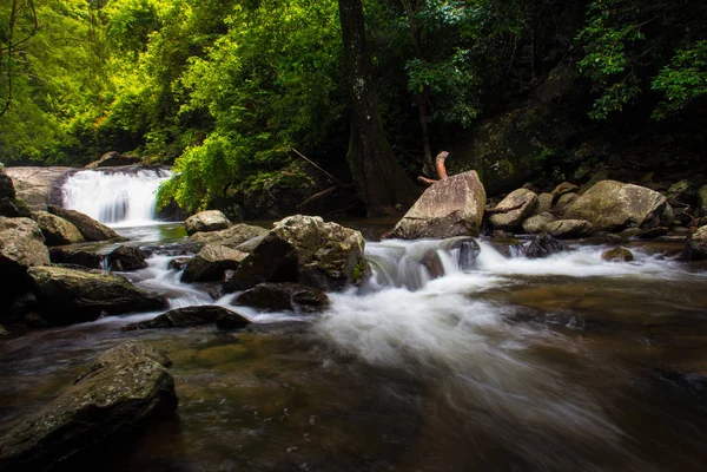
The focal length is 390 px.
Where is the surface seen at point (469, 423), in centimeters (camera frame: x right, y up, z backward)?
(75, -121, -255)

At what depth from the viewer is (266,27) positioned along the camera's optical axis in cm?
1219

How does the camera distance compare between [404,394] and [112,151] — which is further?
[112,151]

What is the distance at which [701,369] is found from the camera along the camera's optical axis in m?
2.89

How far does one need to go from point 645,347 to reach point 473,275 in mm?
3303

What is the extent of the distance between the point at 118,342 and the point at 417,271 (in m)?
4.27

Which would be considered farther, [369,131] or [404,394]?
[369,131]

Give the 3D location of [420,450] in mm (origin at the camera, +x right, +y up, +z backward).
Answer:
(377, -1210, -2223)

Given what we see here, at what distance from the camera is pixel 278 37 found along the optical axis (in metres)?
12.2

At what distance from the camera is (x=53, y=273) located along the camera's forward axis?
4414 millimetres

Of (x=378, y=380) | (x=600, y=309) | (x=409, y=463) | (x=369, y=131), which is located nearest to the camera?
(x=409, y=463)

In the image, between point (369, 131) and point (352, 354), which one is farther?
point (369, 131)

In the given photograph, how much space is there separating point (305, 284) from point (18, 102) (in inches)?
511

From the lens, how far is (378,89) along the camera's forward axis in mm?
12500

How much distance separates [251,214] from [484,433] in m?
12.0

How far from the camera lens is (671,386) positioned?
2.76m

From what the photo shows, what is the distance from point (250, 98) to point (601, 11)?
33.3 ft

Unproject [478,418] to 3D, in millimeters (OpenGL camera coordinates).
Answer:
(835, -1212, -2615)

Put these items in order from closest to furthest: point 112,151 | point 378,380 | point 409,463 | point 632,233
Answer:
point 409,463 → point 378,380 → point 632,233 → point 112,151

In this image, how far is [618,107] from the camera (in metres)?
9.02

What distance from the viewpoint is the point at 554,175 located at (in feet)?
36.5

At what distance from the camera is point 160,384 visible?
2.46m

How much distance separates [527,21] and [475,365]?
1103 cm
